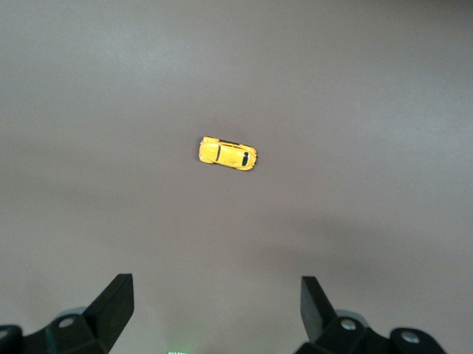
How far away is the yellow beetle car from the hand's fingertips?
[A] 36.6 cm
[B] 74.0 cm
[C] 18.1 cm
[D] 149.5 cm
[A]
